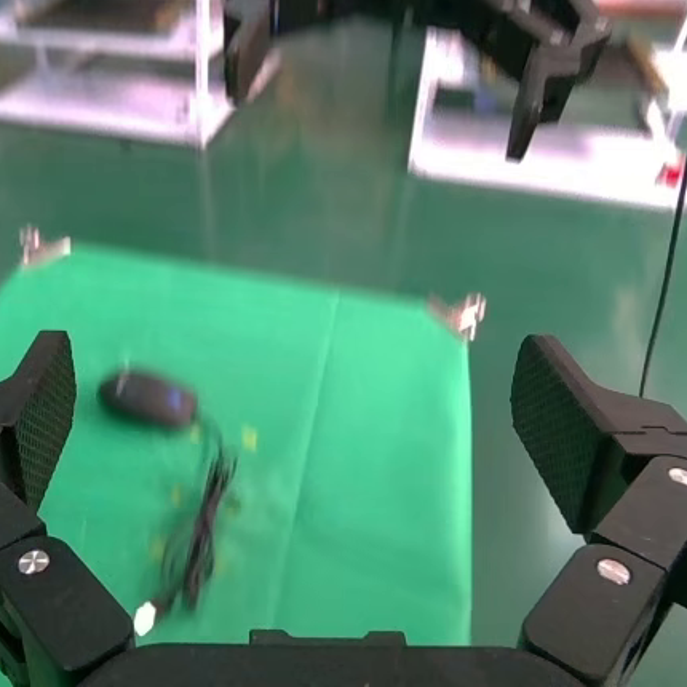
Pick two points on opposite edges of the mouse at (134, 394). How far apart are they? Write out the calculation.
Real size ~ 9.5 cm
Edge pixels: (101, 386), (196, 410)
Apparent size = sqrt((196 - 101)**2 + (410 - 386)**2) = 98 px
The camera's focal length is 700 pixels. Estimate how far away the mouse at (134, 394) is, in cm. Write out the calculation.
Distance from the camera = focal length * real size / apparent size = 700 * 9.5 / 98 = 67.9 cm
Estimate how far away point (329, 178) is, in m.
2.57
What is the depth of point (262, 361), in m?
0.76
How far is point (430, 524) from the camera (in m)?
0.60
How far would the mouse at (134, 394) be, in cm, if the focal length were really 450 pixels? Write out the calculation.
Distance from the camera = focal length * real size / apparent size = 450 * 9.5 / 98 = 43.6 cm
